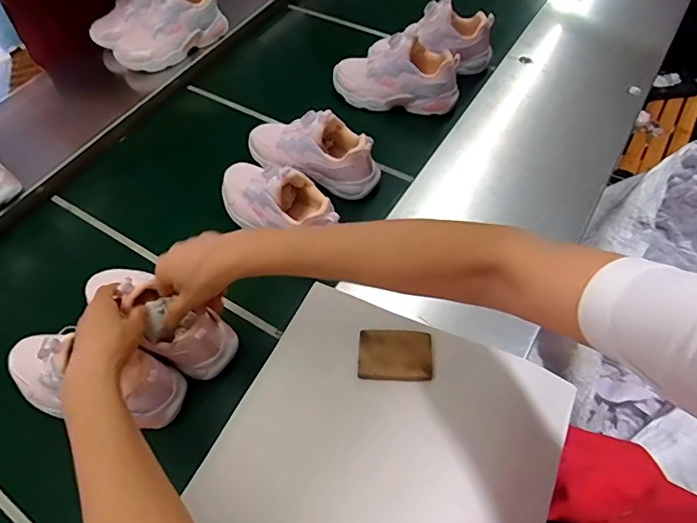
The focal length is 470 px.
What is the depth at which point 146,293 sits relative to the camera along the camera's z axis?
1.767 feet

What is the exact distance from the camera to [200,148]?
1.183m

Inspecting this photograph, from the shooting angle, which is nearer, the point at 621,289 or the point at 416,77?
the point at 621,289

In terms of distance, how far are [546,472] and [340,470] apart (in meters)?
0.187

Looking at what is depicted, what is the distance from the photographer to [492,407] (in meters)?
0.453

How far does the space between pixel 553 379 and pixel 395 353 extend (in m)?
0.157

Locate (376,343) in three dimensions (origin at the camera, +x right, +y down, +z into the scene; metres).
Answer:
(0.029, 0.084, 0.484)

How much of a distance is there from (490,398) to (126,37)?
86.8 cm

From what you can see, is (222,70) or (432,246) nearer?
(432,246)

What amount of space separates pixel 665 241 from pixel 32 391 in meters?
1.009

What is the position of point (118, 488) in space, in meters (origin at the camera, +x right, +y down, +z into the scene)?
(-0.156, 0.154, 0.322)

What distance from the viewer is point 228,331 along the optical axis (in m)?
0.570

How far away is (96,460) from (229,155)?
95.1cm

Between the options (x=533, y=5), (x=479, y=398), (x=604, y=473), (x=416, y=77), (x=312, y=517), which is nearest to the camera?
(x=312, y=517)

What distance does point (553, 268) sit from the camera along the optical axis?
34.0 cm

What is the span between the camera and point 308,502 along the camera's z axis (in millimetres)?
419

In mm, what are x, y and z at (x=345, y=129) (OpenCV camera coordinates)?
(-4, -192, 691)

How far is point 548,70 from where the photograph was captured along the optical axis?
0.791 m

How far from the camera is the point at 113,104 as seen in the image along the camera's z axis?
108.5 centimetres

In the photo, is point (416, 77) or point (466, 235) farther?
point (416, 77)

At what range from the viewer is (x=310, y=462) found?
1.433 feet

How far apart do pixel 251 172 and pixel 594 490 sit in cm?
57.7

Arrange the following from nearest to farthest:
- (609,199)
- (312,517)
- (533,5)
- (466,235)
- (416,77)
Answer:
1. (466,235)
2. (312,517)
3. (416,77)
4. (609,199)
5. (533,5)
